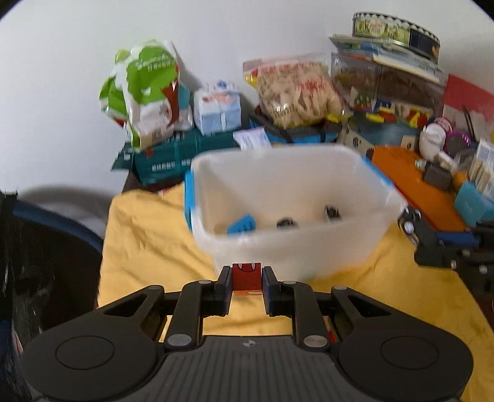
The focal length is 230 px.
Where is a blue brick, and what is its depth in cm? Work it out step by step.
Location: (242, 224)
Endpoints: (227, 228), (254, 221)
Size in the image = sqrt((254 - 227)**2 + (228 - 221)**2) = 28 px
Actual size ~ 4.9 cm
Depth = focal length * actual size / size in the image = 230 * 4.9 / 28 = 40.2 cm
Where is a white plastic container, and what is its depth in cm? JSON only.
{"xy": [296, 198], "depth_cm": 41.9}
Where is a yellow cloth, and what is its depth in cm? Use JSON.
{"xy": [148, 247], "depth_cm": 36.5}
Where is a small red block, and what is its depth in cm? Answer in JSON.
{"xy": [246, 275], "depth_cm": 13.9}
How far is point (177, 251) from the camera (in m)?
0.37
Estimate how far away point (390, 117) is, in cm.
48.8
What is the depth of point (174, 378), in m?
0.04
